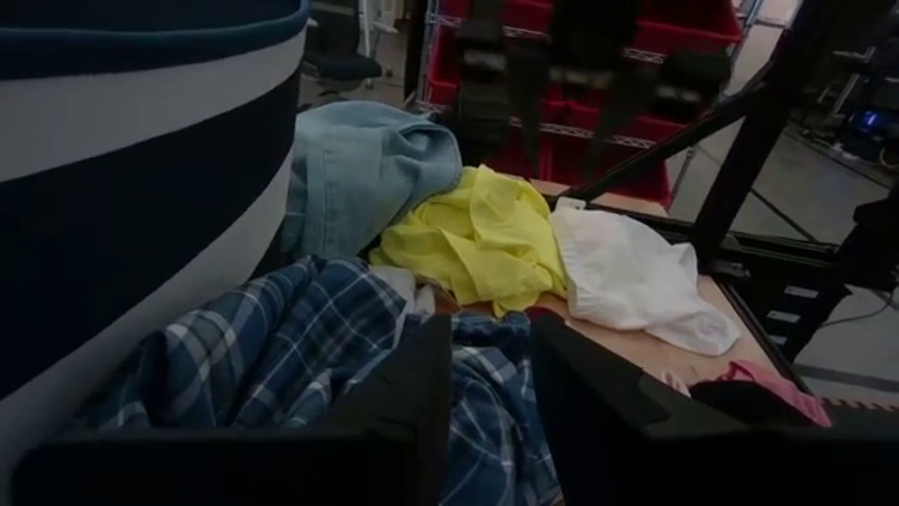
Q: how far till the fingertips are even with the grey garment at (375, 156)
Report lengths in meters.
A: 0.371 meters
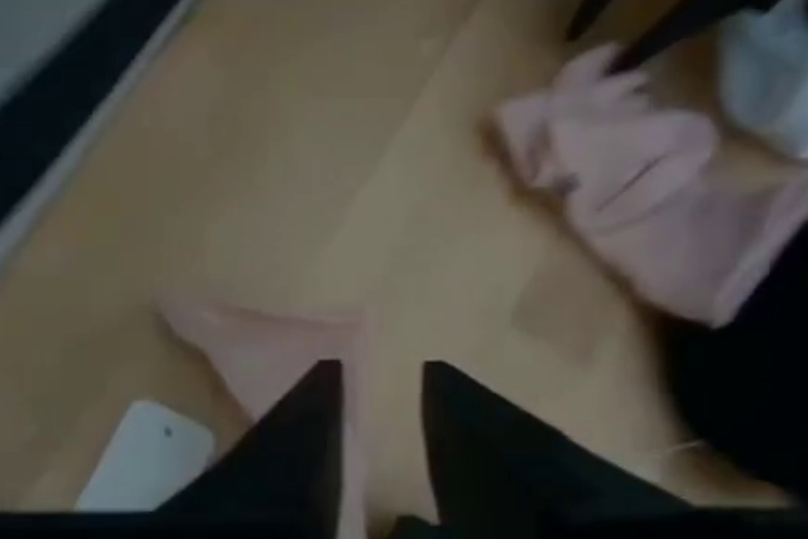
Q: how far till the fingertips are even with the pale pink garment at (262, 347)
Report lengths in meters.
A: 0.129 meters
